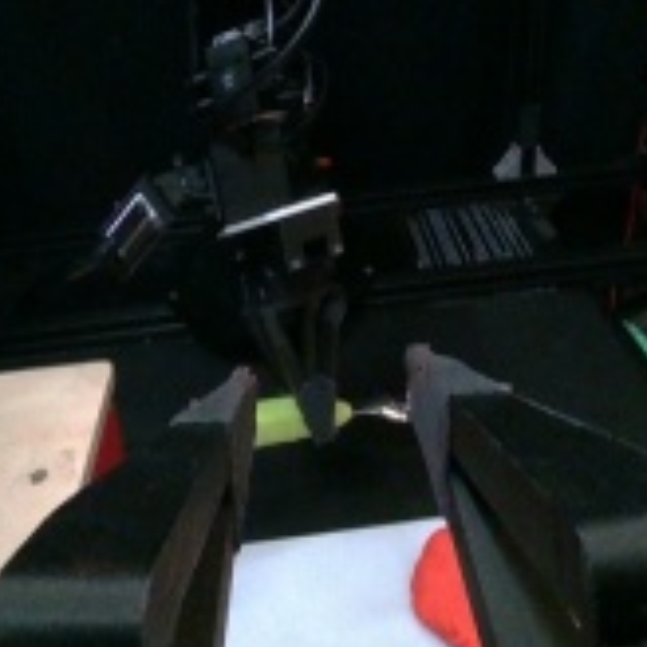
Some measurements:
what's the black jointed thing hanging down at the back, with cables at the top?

Another robot arm

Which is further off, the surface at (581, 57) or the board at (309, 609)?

surface at (581, 57)

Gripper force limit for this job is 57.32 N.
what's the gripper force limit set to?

57.32 N

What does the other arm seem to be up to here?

Handling a tool with a yellow-green handle

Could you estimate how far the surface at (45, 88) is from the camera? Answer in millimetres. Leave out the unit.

646

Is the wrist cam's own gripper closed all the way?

No, it's open

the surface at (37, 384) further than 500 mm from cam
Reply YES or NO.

NO

